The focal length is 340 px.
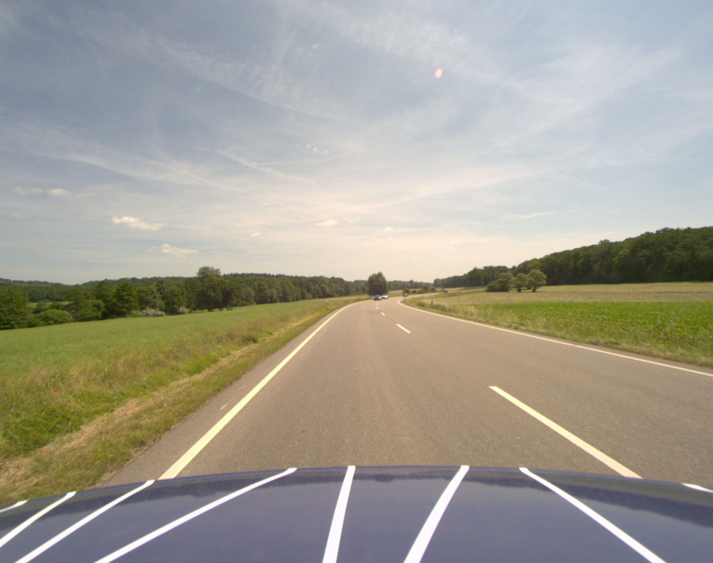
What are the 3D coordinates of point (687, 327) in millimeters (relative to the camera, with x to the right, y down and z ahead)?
(18880, 2651, 19352)

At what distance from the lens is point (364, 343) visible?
1128 centimetres

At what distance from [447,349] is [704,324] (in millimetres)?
21704

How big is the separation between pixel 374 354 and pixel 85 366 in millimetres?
9285

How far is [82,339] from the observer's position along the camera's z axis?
65.1 ft

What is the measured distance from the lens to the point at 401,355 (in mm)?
9199

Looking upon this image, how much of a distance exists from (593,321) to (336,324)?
19885 millimetres

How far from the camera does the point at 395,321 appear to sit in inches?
794

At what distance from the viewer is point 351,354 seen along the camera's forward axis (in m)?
9.24

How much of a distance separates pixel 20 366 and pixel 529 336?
1695cm

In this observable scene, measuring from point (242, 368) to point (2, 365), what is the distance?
31.2ft

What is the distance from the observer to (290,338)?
41.3 ft

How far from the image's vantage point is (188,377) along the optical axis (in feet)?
27.2

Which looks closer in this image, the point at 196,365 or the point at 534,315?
the point at 196,365

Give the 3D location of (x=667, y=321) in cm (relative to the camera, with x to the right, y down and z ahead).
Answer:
(2115, 274, 2300)

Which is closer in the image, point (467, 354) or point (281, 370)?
point (281, 370)

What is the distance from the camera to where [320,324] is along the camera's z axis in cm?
1861

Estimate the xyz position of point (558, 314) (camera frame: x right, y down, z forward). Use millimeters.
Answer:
(18983, 3103, 31721)

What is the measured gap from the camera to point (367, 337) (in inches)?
513

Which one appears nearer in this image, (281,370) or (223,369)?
(281,370)

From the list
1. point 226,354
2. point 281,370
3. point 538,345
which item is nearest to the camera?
point 281,370

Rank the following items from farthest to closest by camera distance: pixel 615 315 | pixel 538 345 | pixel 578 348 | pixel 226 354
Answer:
pixel 615 315, pixel 226 354, pixel 538 345, pixel 578 348

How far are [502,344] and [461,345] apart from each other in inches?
54.5
